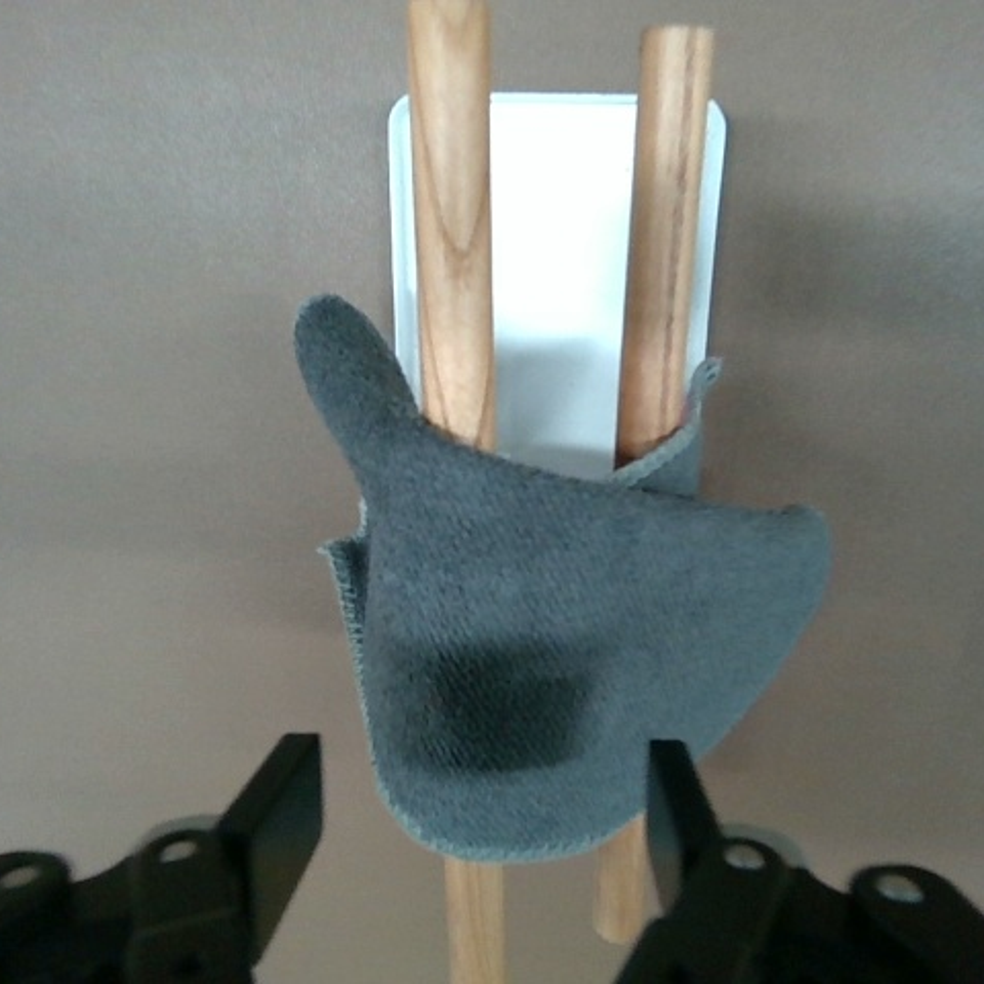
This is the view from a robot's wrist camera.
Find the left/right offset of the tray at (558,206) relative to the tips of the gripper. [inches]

right by 0.7 in

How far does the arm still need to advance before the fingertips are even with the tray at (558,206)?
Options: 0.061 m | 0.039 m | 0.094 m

0.094 m

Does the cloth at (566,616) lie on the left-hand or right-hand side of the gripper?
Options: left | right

right

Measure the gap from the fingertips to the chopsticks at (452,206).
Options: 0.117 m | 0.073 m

0.117 m

